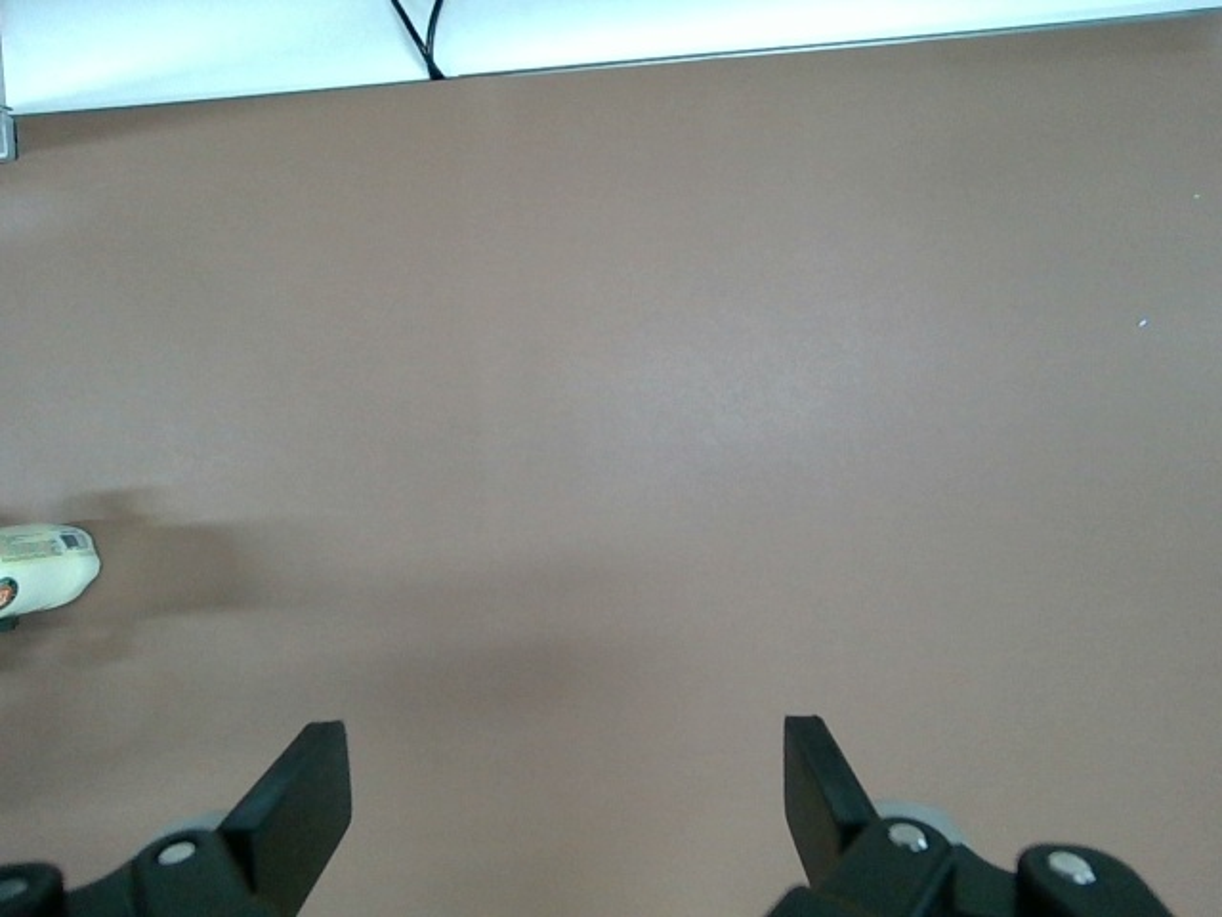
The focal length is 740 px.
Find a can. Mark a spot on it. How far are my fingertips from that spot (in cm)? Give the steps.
Where the fingertips would meet: at (566, 730), depth ≈ 16.4 cm
Can: at (42, 564), depth ≈ 60.2 cm
Ahead = object depth - fingertip depth = 60.2 - 16.4 = 43.8 cm
Right of the fingertips ≈ -46.0 cm
Down from the fingertips ≈ 2.5 cm
Total distance = √(ahead² + right² + down²) = √(43.8² + (-46.0)² + 2.5²) = 63.6 cm
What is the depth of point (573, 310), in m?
0.650
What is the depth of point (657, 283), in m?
0.649
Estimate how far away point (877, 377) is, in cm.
64.6
